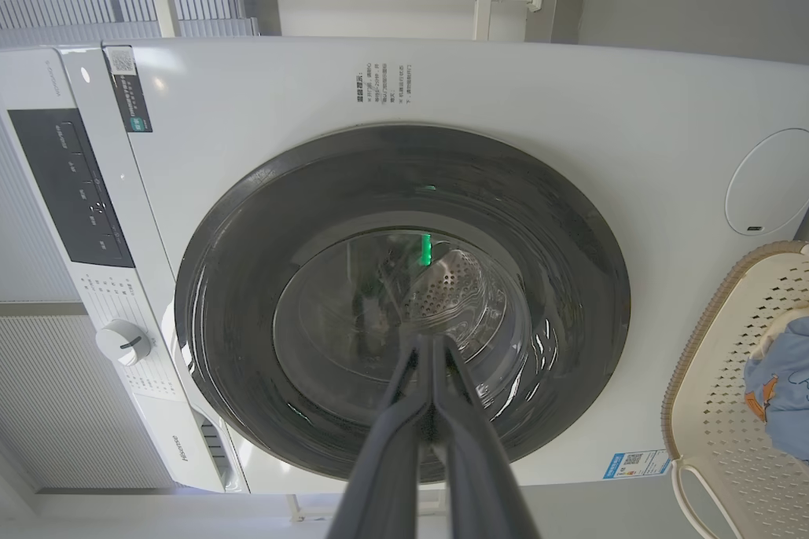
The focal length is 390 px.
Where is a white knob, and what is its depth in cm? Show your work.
Pixel: (122, 340)
Edges: (106, 326), (139, 359)
Size in the image = √((139 - 106)² + (359 - 326)²) = 47 px
True size ≈ 4.7 cm
Distance from the camera = focal length · true size / size in the image = 390 · 4.7 / 47 = 39.0 cm
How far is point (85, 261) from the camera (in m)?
0.374
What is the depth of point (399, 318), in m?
0.481
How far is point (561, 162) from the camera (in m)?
0.345
